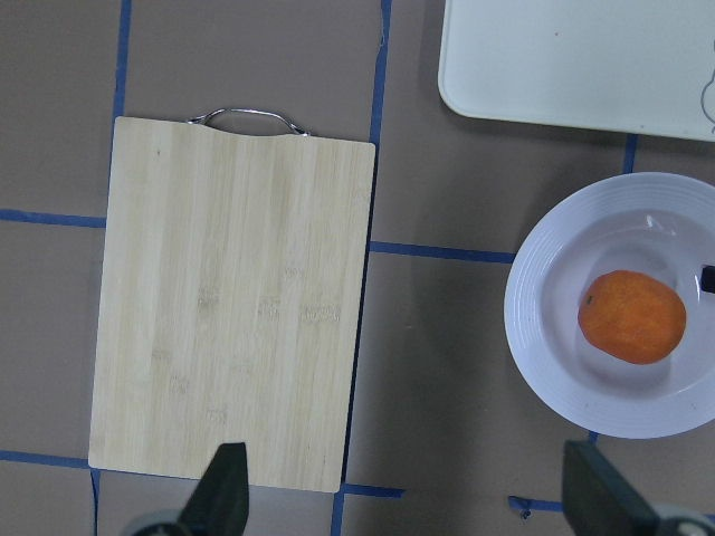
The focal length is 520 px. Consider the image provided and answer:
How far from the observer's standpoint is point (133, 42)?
484 millimetres

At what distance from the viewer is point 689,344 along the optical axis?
18.97 inches

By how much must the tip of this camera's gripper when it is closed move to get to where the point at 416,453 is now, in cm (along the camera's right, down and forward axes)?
(4.1, 12.5, 34.6)

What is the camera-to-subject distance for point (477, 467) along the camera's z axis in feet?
1.67

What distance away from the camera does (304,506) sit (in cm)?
50.9

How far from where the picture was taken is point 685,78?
48.4 centimetres

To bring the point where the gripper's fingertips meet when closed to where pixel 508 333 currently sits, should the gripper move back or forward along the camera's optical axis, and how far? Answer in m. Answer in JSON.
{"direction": "forward", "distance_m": 0.308}

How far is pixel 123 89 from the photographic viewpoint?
0.49 meters

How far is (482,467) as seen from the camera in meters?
0.51

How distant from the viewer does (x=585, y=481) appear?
131 millimetres

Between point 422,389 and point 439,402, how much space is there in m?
0.02

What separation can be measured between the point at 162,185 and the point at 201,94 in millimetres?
94

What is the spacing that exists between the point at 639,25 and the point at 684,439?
0.40 metres

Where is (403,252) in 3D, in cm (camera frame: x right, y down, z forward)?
(4.0, -1.4, 49.7)

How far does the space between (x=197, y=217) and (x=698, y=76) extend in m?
0.49

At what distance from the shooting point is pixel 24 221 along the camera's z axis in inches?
19.44

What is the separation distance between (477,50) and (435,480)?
414 millimetres

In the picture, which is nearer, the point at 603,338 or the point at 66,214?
the point at 603,338

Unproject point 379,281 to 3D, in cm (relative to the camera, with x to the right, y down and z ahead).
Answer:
(1.6, 1.4, 49.8)

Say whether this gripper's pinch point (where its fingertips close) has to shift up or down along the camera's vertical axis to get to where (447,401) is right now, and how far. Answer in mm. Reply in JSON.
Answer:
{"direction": "down", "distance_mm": 73}

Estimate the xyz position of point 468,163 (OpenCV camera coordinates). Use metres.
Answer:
(0.101, -0.099, 0.492)

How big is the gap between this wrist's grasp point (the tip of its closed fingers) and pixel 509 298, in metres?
0.33

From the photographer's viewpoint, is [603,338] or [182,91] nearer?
[603,338]

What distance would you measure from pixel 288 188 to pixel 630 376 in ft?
1.24
